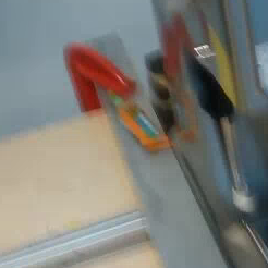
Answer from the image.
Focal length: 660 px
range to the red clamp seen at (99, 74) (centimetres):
79
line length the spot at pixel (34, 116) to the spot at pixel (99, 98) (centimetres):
63
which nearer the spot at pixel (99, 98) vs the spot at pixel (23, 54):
spot at pixel (99, 98)
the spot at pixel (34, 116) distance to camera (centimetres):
146
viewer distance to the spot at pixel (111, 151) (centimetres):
78
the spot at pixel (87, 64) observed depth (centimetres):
80
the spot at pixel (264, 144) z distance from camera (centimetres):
51
